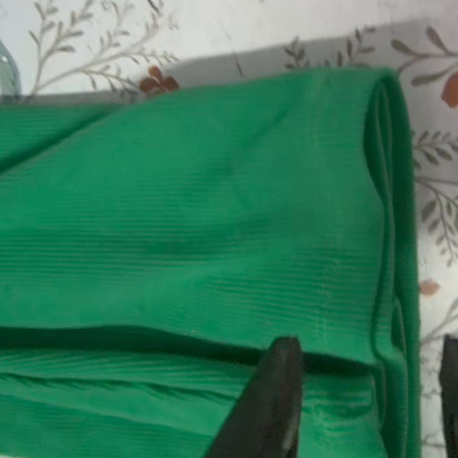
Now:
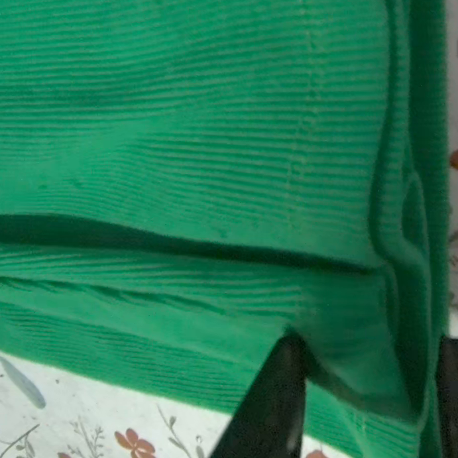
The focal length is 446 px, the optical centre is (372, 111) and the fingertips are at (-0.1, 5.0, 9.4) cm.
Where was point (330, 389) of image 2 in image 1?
out of view
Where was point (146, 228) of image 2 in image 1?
[201, 337]
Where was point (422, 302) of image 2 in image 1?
[402, 393]
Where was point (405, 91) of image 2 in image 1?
[392, 250]
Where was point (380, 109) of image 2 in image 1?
[378, 262]
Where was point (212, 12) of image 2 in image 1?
[270, 196]
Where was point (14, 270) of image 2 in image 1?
[77, 372]
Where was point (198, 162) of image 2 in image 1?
[249, 294]
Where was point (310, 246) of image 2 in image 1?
[327, 351]
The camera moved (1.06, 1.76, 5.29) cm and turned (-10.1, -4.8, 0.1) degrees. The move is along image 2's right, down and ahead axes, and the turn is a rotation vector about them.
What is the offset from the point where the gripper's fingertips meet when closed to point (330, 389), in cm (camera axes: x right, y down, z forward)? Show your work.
Match in image 1: out of view, so can't triangulate
Estimated depth ≈ 9.5 cm
Right of the camera ≈ -0.9 cm
Down from the camera ≈ 5.6 cm
From the fingertips = (right, down, depth) - fingertips = (-0.9, 5.6, 9.5) - (-0.1, 5.0, 9.4) = (-0.8, 0.6, 0.1) cm
Would the fingertips close on that exact spot? yes
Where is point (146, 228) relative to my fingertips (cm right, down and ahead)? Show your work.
Match in image 1: (201, 337)
Lens distortion: small
Corrected for the turn = (201, 337) rotated by (10.1, 4.8, -0.1) degrees = (253, 241)
Shift in x = 253 - 146 = 107 px
Pixels from centre = 253 - 372 = -119 px
Depth = (focal length * move right - pixels from centre * move ahead) / shift = (446 * 1.06 - (-119) * 5.29) / 107 = (472.76 - (-629.51)) / 107 = 1102.27 / 107 = 10.3 cm
Right of the camera ≈ -5.2 cm
Down from the camera ≈ 2.5 cm
From the fingertips = (right, down, depth) - fingertips = (-5.2, 2.5, 10.3) - (-0.1, 5.0, 9.4) = (-5.1, -2.5, 0.9) cm
Would the fingertips close on that exact spot? no
